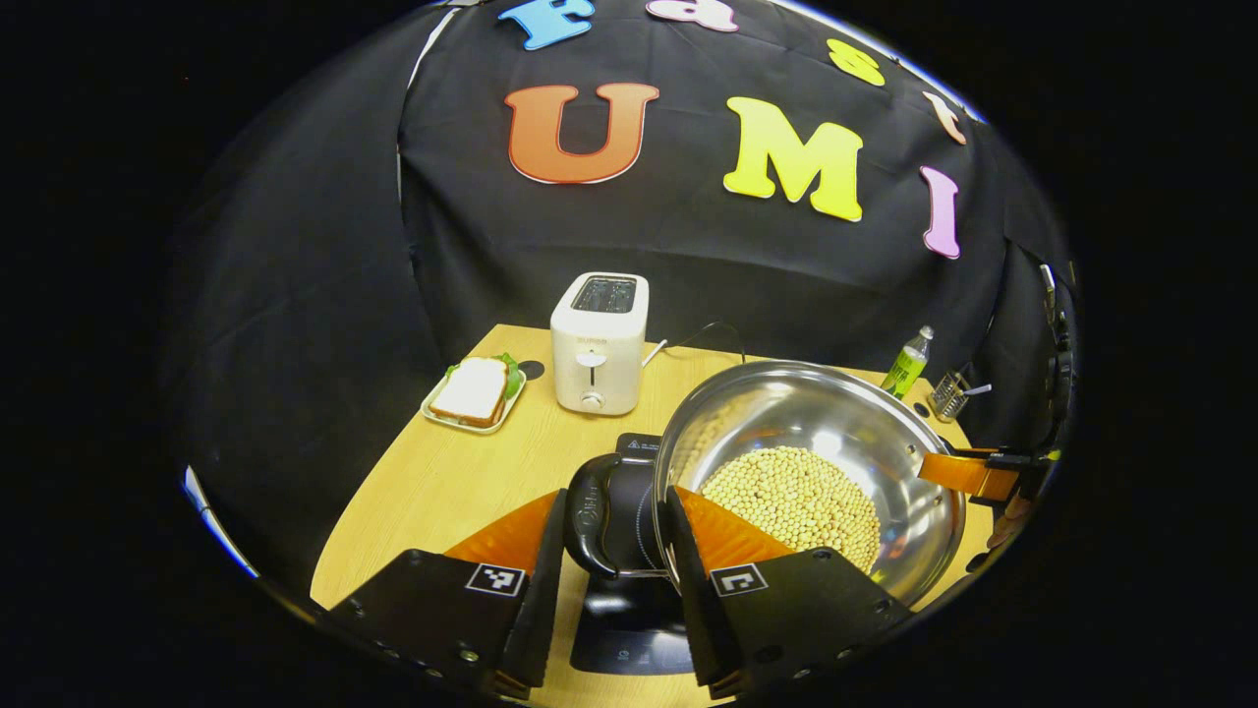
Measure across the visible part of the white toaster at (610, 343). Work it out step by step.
Actual size ≈ 10.8 cm
Edges: (553, 338), (642, 347)
Apparent size = √((642 − 553)² + (347 − 338)²) = 89 px
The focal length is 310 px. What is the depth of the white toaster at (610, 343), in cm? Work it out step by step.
Distance from the camera = focal length × actual size ÷ apparent size = 310 × 10.8 ÷ 89 = 37.6 cm
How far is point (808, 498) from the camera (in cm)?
20.7
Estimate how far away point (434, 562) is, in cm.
6.1
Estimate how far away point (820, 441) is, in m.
0.244
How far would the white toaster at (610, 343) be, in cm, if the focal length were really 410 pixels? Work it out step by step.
Distance from the camera = focal length × actual size ÷ apparent size = 410 × 10.8 ÷ 89 = 49.8 cm
